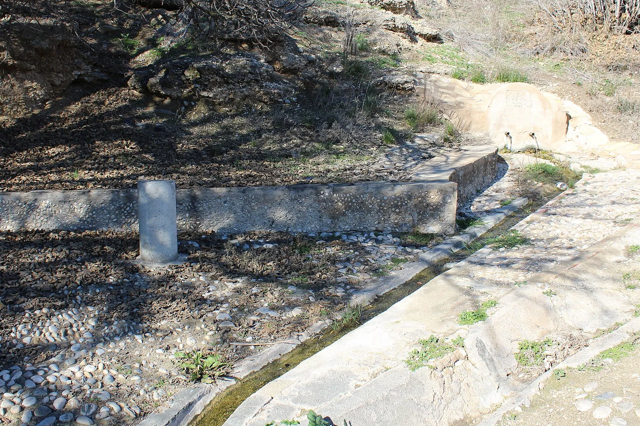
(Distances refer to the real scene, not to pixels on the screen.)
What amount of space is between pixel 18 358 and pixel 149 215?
1.47 meters

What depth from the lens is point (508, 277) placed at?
411cm

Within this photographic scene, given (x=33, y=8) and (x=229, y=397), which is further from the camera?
(x=33, y=8)

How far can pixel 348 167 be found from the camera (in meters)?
6.52

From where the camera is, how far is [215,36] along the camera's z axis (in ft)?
26.7

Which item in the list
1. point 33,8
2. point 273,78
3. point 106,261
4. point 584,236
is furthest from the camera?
point 273,78

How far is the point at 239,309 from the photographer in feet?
12.8

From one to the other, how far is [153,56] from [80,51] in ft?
3.57

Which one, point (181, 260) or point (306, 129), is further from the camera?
point (306, 129)

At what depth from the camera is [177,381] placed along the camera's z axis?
10.2ft

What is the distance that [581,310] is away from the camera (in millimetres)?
3431

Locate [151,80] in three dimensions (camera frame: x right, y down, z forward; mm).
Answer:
(-2325, -1823, 7398)

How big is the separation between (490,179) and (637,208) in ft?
6.42

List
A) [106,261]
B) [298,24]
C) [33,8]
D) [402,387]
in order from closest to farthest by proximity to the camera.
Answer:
[402,387]
[106,261]
[33,8]
[298,24]

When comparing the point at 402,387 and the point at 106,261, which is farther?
the point at 106,261

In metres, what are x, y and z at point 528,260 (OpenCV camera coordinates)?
(1.72, 0.39, 4.53)

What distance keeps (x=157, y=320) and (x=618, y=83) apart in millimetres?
9880

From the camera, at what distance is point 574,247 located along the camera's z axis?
15.8ft

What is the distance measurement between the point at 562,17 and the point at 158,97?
9441 mm

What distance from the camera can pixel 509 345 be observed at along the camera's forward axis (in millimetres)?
3086

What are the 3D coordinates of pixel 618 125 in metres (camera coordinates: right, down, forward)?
(4.88, -1.43, 8.95)

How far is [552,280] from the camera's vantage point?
3.63 meters

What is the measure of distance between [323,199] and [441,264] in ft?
4.09
